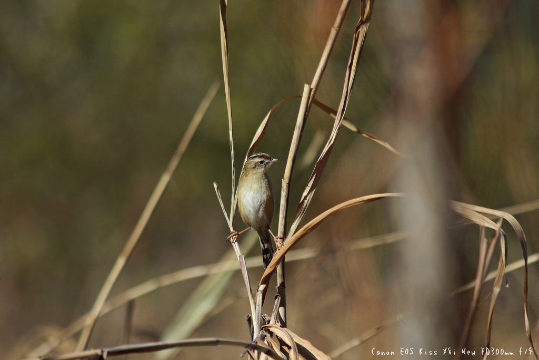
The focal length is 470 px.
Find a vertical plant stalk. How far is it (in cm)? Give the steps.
Position in the image: (144, 218)
Edge pixels: (75, 350), (216, 82)
Apparent size = sqrt((216 - 75)^2 + (350 - 82)^2) = 303 px
Actual size ≈ 32.0 cm
Depth = focal length * actual size / apparent size = 470 * 32.0 / 303 = 49.6 cm
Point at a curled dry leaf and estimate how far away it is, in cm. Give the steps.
Position in the image: (315, 225)
Edge pixels: (259, 284), (398, 193)
Apparent size = sqrt((398 - 259)^2 + (284 - 193)^2) = 166 px
Actual size ≈ 12.7 cm
Depth = focal length * actual size / apparent size = 470 * 12.7 / 166 = 36.0 cm
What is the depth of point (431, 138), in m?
0.314
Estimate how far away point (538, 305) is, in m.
0.416
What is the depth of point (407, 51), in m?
0.316
